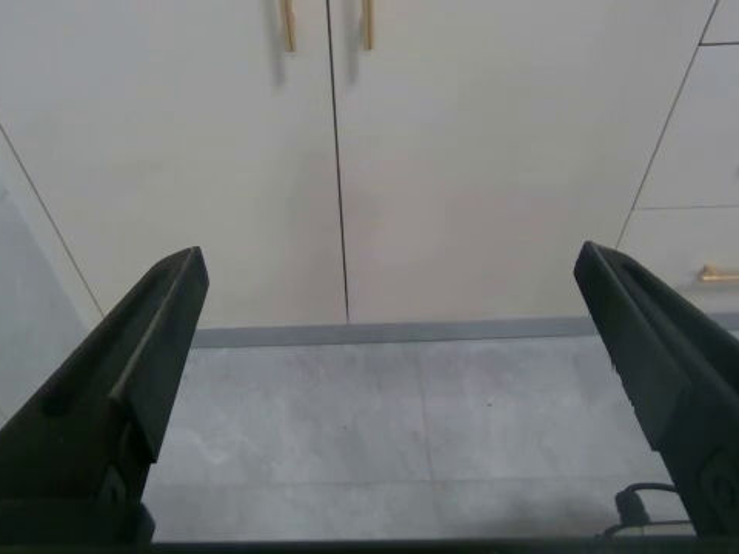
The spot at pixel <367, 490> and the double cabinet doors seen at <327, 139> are 54.6 cm apart.
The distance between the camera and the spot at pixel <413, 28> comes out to 55.6 cm.
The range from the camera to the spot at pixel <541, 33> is 56.7 cm.
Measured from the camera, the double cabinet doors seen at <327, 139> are 64.2 cm away.
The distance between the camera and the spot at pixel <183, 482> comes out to 80.5 cm.
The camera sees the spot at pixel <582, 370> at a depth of 95.5 cm.
